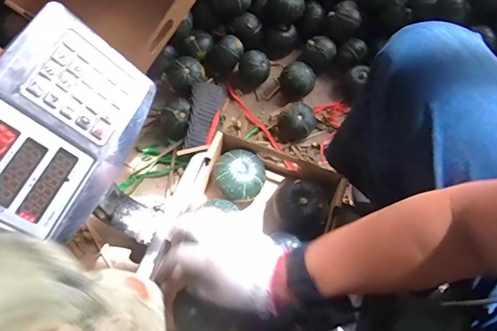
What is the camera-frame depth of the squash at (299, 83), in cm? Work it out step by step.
Opposite edges: (281, 93), (312, 69)
Physical size parallel to the image plane ~ 8.4 cm
Apparent size = sqrt((312 - 281)**2 + (93 - 69)**2) = 39 px
Focal length ~ 390 px
Depth = focal length * physical size / apparent size = 390 * 8.4 / 39 = 84.0 cm
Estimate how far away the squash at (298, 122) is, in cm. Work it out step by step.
Opposite edges: (295, 101), (295, 143)
Physical size parallel to the image plane ~ 8.5 cm
Apparent size = 143 - 101 = 42 px
Depth = focal length * physical size / apparent size = 390 * 8.5 / 42 = 78.9 cm
